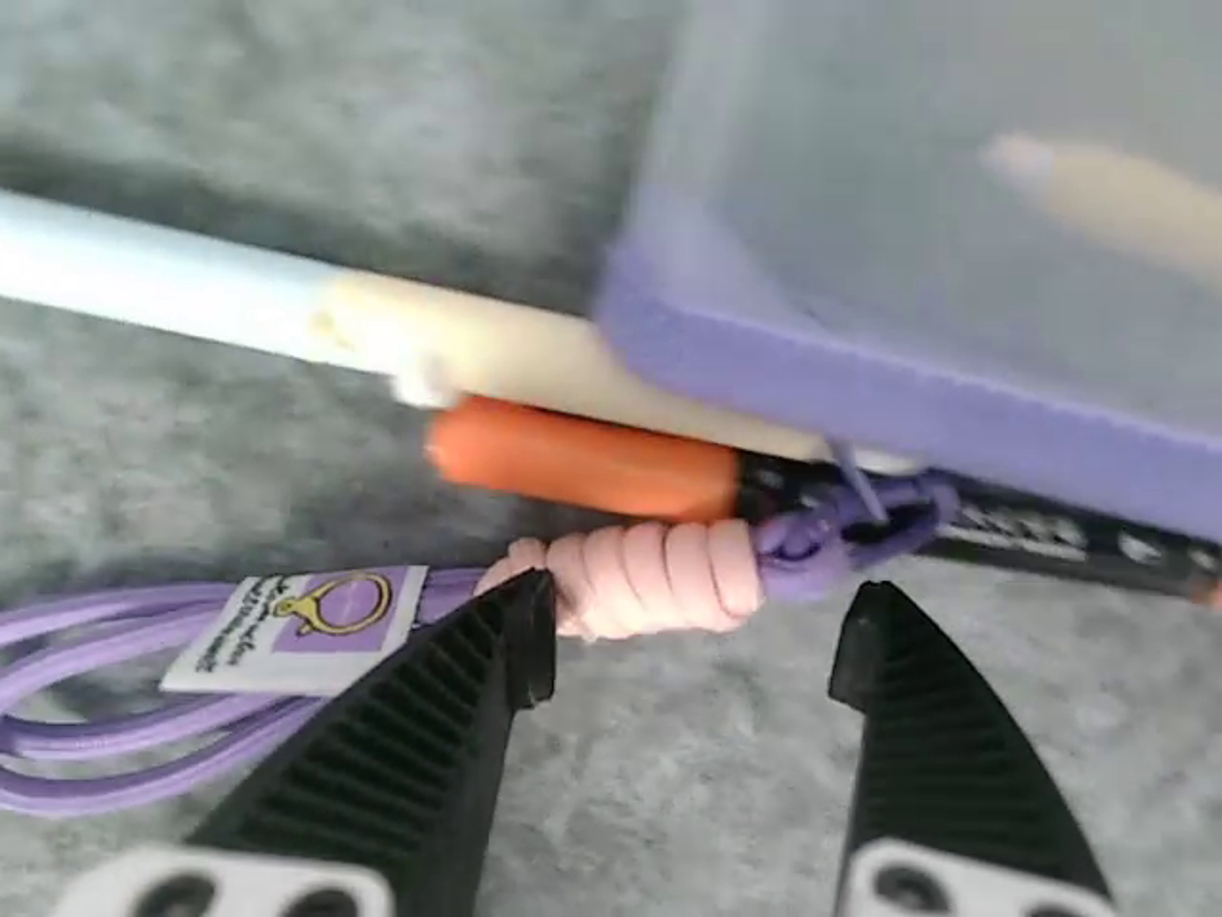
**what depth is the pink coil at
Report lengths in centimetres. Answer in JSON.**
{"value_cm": 12.5}

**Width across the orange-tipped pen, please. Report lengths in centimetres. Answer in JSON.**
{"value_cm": 1.3}

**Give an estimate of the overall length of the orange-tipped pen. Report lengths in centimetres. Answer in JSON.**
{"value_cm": 4.5}

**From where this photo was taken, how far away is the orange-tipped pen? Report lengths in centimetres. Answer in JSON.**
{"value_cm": 12.3}

